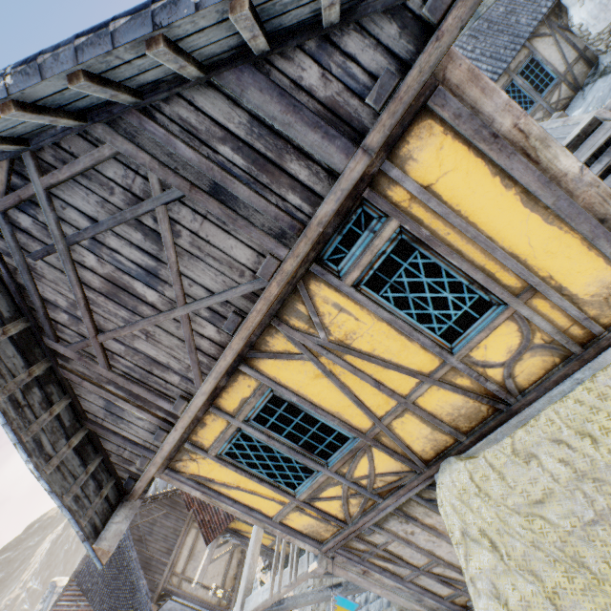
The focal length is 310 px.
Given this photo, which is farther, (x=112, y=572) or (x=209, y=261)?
(x=112, y=572)

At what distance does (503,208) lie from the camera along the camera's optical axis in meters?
2.58

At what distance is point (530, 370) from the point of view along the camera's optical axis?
3.20 metres

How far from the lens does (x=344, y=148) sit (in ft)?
7.33

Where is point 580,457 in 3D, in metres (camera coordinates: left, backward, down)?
(-2.29, -2.54, 1.26)

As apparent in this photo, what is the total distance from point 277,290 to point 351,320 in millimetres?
877

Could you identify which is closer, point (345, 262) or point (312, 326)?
point (345, 262)

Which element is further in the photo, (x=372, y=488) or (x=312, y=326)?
(x=372, y=488)

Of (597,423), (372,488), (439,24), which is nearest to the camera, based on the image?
(439,24)

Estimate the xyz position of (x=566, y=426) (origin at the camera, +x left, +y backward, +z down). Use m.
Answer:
(-2.35, -2.75, 1.09)

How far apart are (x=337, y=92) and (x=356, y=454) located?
12.7 ft

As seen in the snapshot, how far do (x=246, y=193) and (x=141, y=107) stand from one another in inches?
37.8

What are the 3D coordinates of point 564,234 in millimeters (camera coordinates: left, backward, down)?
(-2224, -2621, -610)

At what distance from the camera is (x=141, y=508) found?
13078 millimetres

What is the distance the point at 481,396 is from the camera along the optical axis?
3.36m

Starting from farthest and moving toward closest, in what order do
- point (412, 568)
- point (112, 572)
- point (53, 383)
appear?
1. point (112, 572)
2. point (412, 568)
3. point (53, 383)

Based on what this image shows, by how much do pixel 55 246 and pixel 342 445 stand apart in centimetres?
374

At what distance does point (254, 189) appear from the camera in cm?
244

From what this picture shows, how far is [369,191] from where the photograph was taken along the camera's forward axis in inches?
102

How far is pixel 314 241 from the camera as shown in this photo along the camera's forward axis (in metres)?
2.52

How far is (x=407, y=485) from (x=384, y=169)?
152 inches

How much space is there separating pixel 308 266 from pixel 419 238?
1030 mm

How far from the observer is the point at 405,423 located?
3.64 m
